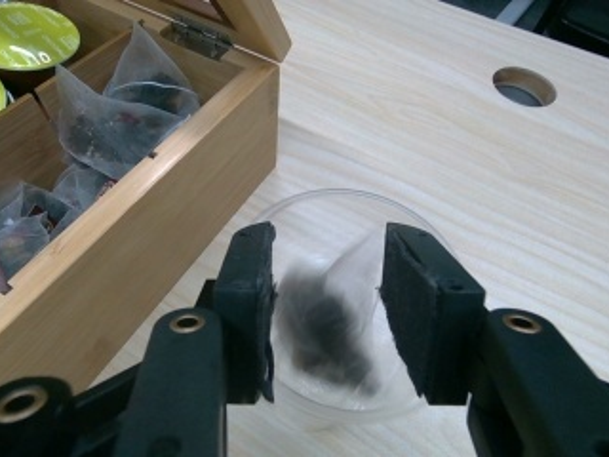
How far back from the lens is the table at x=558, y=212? 10.4 in
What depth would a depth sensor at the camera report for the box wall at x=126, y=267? 6.6 in
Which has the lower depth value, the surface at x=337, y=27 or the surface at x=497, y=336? The surface at x=497, y=336
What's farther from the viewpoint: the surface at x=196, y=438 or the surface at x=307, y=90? The surface at x=307, y=90
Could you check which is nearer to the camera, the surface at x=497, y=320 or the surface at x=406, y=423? The surface at x=497, y=320
